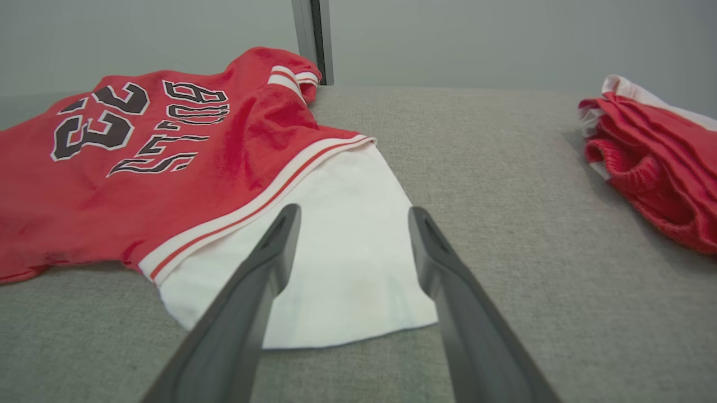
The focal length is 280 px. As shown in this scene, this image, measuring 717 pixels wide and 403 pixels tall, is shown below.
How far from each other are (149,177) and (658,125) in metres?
0.348

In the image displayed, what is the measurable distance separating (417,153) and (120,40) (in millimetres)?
756

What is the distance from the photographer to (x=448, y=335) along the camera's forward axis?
0.071 m

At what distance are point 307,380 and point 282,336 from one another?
21 millimetres

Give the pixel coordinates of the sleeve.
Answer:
(342, 262)

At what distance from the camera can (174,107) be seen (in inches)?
10.48

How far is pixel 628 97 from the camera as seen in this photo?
0.682 feet

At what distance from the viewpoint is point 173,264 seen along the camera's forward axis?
0.429ft

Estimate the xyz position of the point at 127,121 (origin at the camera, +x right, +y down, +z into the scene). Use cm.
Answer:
(-20.2, -6.9, 23.8)

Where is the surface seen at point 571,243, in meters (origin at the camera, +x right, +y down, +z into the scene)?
(0.122, 0.026, 0.153)

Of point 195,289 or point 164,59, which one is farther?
point 164,59

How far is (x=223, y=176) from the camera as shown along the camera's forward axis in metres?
0.180

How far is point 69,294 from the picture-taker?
133 mm

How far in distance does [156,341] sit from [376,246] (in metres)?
0.110

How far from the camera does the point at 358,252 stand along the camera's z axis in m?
0.145

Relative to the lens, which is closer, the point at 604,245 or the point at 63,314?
the point at 63,314

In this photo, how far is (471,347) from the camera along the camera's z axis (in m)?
0.062

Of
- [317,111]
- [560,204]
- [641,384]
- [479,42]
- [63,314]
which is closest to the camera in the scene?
[641,384]
